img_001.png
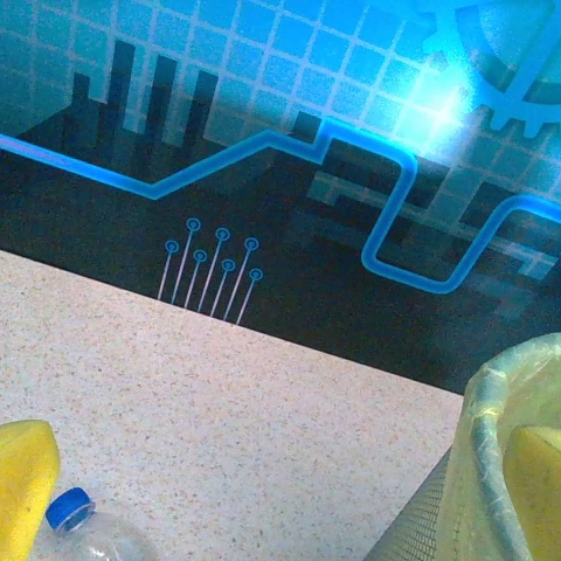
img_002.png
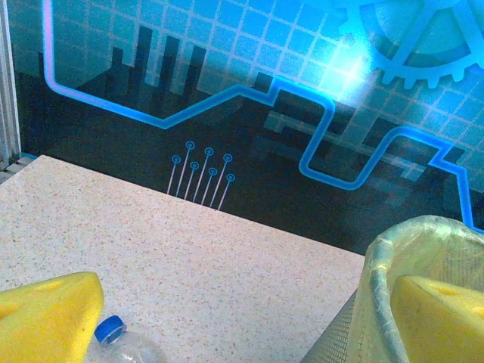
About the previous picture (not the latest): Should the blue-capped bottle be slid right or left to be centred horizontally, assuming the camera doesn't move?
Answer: Right.
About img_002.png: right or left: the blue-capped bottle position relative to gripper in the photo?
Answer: Left.
